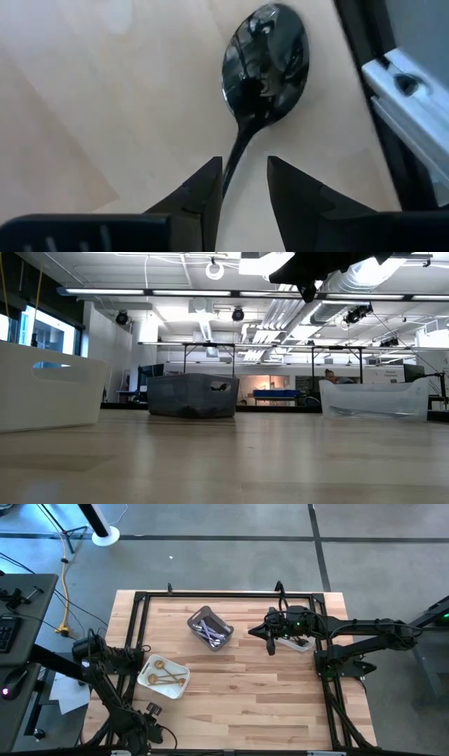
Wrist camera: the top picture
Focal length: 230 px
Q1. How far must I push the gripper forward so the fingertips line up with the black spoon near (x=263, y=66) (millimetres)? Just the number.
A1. 13

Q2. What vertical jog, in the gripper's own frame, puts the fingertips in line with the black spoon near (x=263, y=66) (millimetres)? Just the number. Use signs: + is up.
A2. 46

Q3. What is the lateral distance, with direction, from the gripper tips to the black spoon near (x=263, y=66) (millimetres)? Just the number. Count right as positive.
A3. 7

